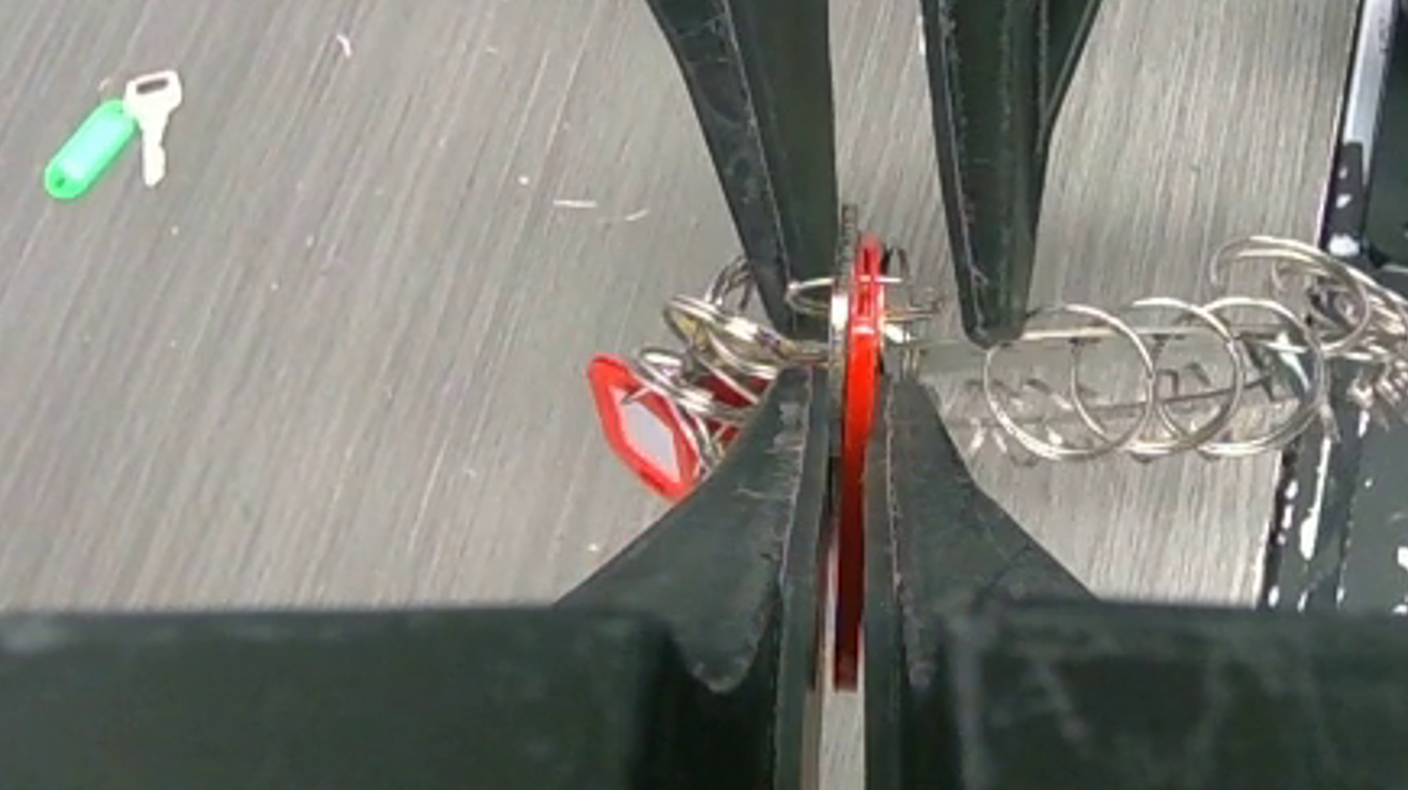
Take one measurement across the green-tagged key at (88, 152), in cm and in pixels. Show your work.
True span ≈ 4.6 cm
Opposite edges: (52, 194), (124, 112)
Apparent span = √((124 - 52)² + (194 - 112)²) = 109 px
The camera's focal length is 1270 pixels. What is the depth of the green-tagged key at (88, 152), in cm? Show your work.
Depth = focal length · true span / apparent span = 1270 · 4.6 / 109 = 53.6 cm
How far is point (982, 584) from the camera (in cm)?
8.5
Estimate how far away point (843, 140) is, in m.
0.471
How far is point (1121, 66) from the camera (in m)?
0.459
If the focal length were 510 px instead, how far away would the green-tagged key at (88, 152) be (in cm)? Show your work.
Depth = focal length · true span / apparent span = 510 · 4.6 / 109 = 21.5 cm
